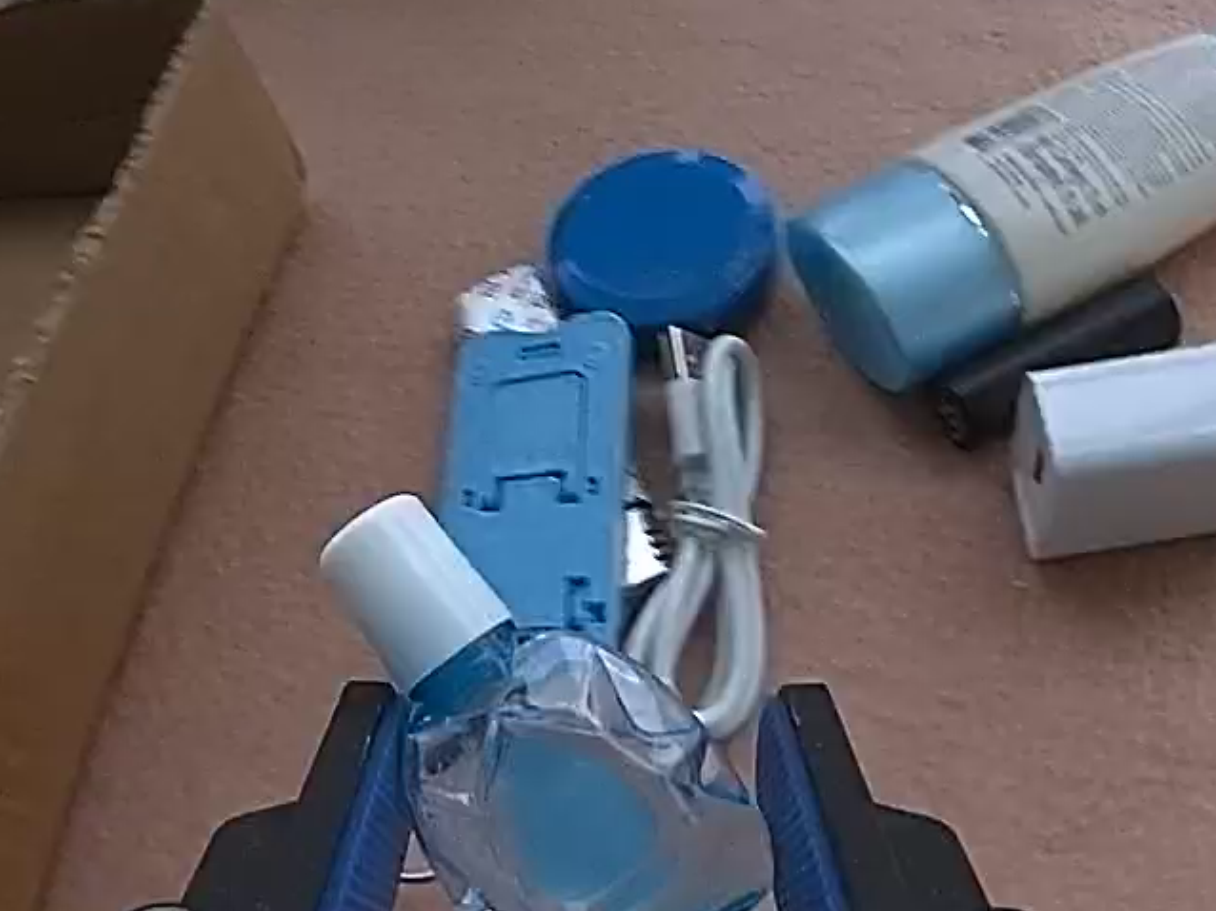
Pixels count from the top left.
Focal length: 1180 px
- Move the white cap at (401,582), not the camera: which way, horizontally, gets it centred in the image?
- Right.
- vertically in the picture, does the white cap at (401,582) go down or up to reach the round blue lid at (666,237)?
- Up.
- If someone dragged the white cap at (401,582) to the round blue lid, would that drag bring the object closer to the camera or farther from it?
- Farther.
